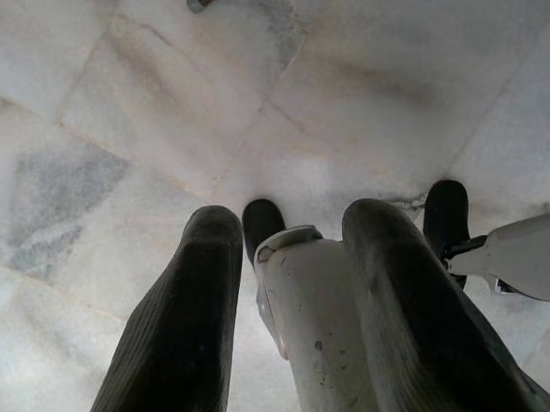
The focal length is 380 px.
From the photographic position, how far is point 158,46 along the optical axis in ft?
2.018

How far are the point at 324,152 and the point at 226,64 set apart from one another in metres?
0.216

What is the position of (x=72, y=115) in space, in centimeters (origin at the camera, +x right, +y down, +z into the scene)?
(-33.0, -14.8, 61.5)

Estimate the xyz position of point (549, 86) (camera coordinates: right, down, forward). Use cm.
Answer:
(46.6, -20.3, 65.3)

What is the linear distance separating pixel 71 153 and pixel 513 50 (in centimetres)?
75.7

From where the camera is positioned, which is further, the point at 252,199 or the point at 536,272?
the point at 252,199

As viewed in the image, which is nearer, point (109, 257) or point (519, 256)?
point (519, 256)

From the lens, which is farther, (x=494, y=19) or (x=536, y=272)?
(x=494, y=19)

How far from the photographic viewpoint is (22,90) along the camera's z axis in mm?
609

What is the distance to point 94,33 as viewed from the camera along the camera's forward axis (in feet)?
2.001

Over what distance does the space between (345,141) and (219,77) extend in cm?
23.2

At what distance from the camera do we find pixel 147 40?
614 mm

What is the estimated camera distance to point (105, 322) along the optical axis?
64.4 cm

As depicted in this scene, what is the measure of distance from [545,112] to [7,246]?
0.935 m

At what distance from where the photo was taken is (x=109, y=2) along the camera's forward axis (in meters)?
0.609

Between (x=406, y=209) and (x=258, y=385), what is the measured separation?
15.65 inches

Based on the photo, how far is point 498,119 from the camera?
25.66 inches

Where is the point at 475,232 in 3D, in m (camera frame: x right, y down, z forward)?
(0.346, 0.046, 0.664)

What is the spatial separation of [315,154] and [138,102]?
302 mm

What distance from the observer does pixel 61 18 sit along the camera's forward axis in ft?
1.990

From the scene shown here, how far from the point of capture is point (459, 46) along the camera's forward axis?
640 millimetres
